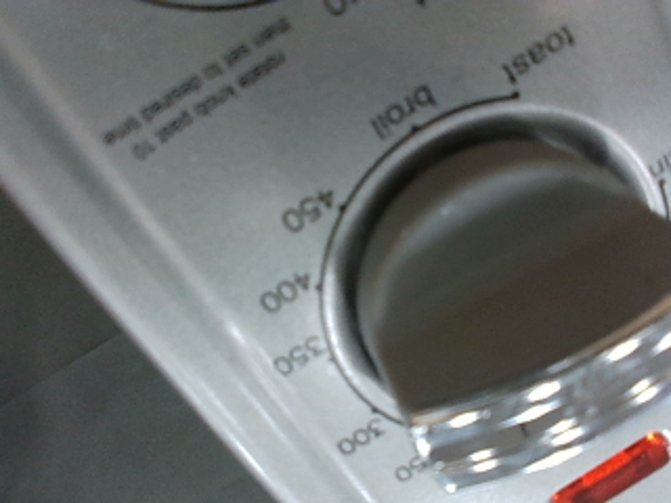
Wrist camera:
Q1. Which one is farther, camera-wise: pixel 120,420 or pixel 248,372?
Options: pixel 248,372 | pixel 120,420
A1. pixel 120,420

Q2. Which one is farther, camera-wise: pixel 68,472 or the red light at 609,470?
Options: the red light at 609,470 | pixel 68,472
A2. pixel 68,472

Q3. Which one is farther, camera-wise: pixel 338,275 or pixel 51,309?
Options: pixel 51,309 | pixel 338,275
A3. pixel 51,309

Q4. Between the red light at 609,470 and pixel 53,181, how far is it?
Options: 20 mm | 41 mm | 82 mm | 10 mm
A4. 82 mm

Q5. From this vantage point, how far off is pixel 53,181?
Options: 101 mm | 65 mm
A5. 65 mm

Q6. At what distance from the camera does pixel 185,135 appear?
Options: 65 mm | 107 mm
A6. 65 mm

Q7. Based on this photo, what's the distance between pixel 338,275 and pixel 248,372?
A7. 16 mm

